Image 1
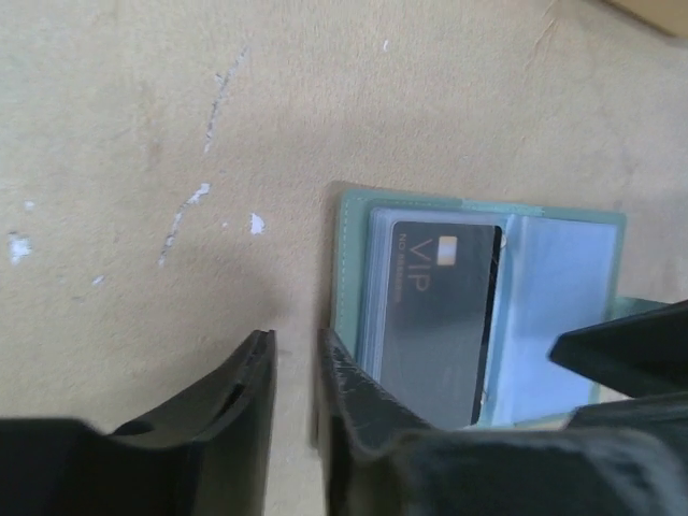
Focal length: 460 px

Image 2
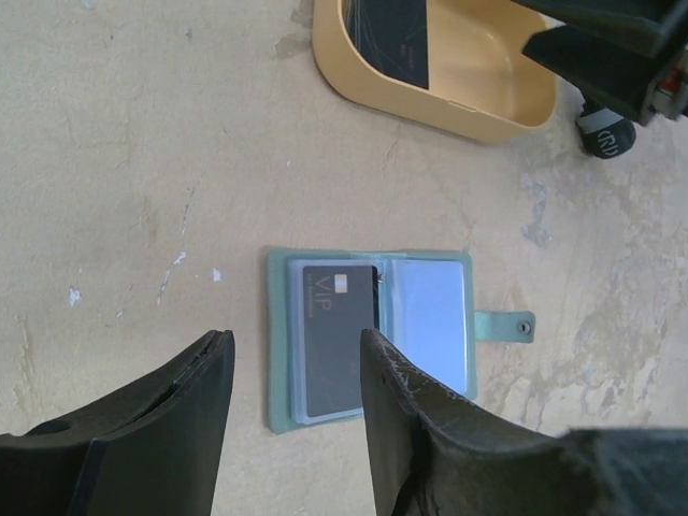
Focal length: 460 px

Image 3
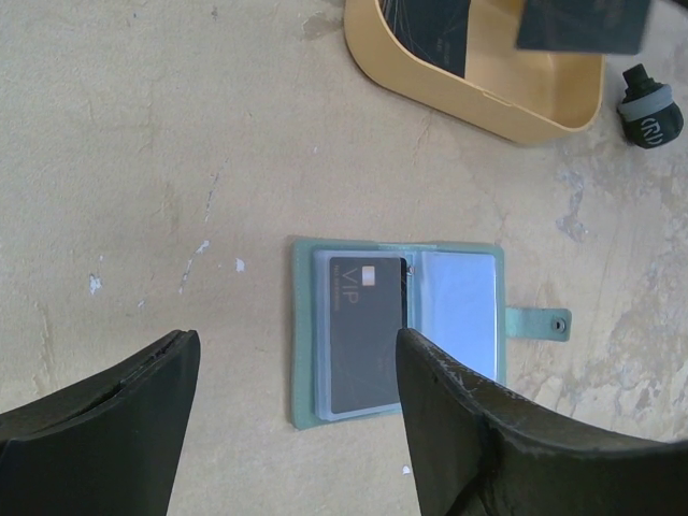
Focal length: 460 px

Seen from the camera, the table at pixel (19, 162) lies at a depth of 7.8 inches.
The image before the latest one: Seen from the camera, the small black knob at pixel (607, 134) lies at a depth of 16.2 inches.
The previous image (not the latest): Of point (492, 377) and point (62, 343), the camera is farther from point (492, 377).
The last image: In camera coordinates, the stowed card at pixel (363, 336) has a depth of 10.3 inches.
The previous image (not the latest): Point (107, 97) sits 9.1 inches from the camera.
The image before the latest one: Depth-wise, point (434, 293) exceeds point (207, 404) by 8.3 inches.
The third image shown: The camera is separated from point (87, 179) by 8.3 inches.
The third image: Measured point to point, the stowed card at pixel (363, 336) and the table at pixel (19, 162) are 7.5 inches apart.
